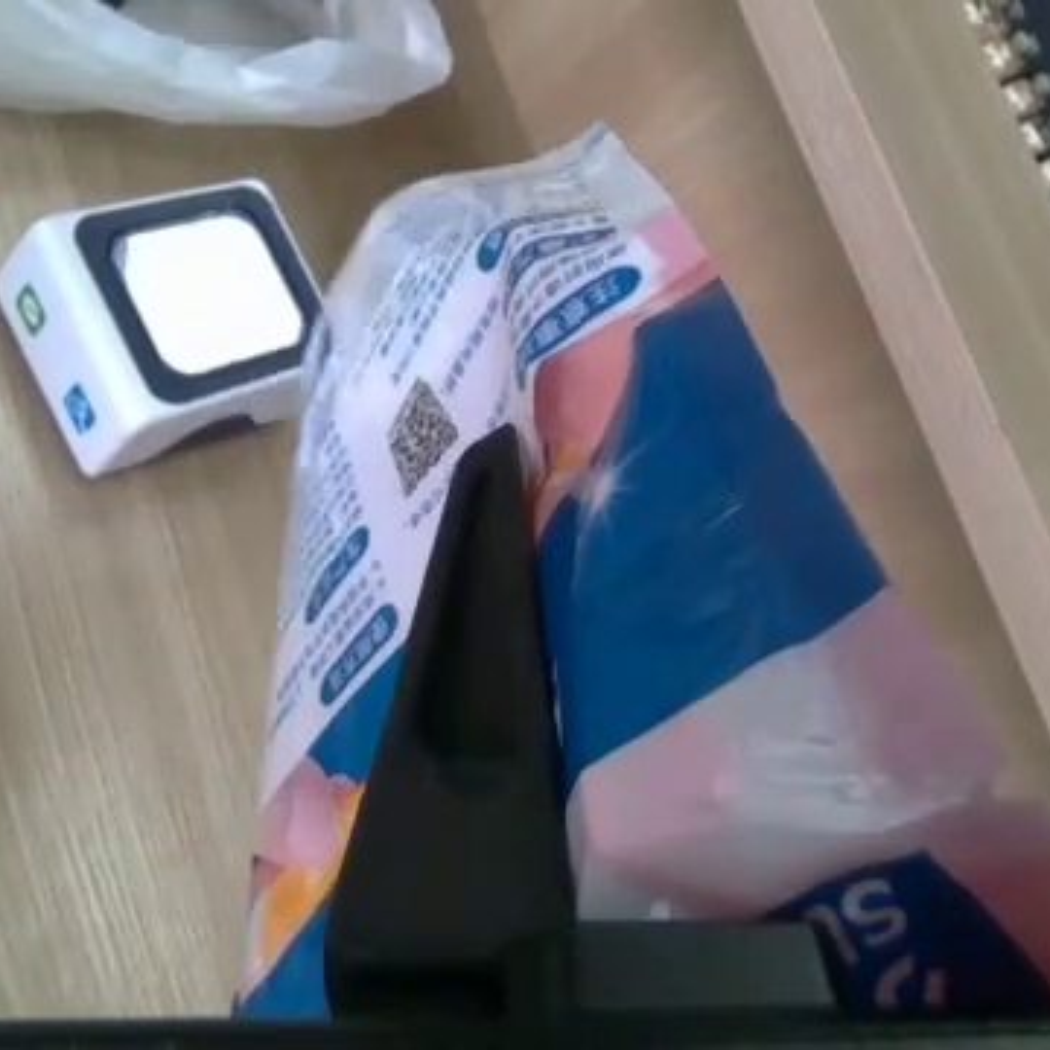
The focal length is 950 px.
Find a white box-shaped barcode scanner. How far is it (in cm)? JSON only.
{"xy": [156, 290], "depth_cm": 36.0}
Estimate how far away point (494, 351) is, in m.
0.119
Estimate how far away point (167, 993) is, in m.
0.329
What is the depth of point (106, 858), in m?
0.331
